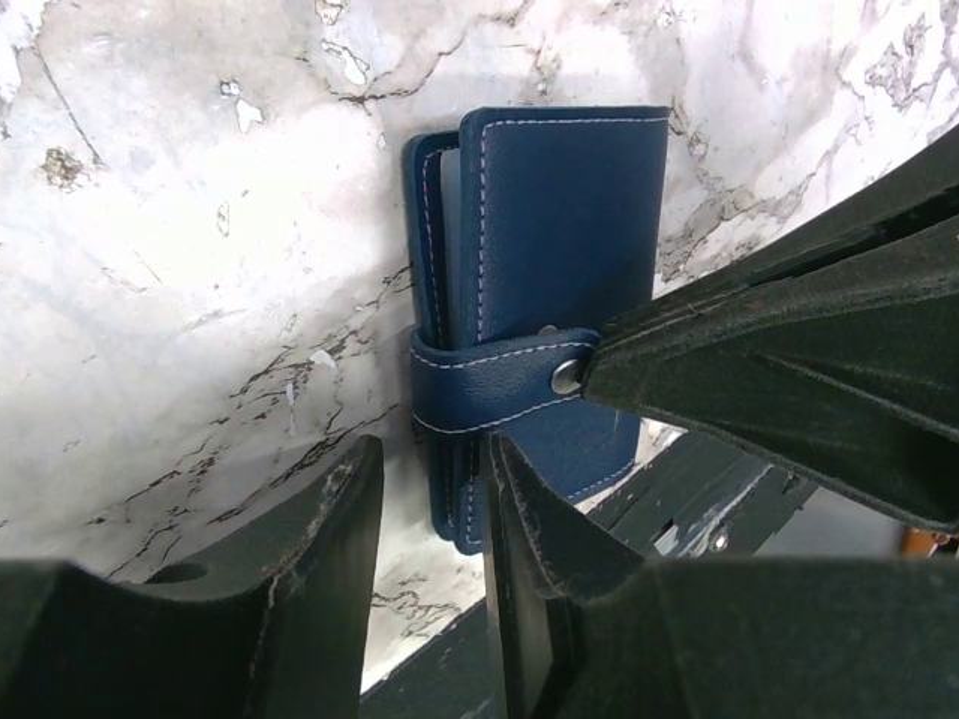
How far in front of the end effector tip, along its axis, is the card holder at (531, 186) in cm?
To be level with the card holder, the gripper must still advance 3.2 cm.
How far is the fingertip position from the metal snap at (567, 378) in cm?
The gap from the gripper tips to the metal snap at (567, 378) is around 3.5 cm.
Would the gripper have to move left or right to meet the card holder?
Relative to the gripper, the card holder is on the right.
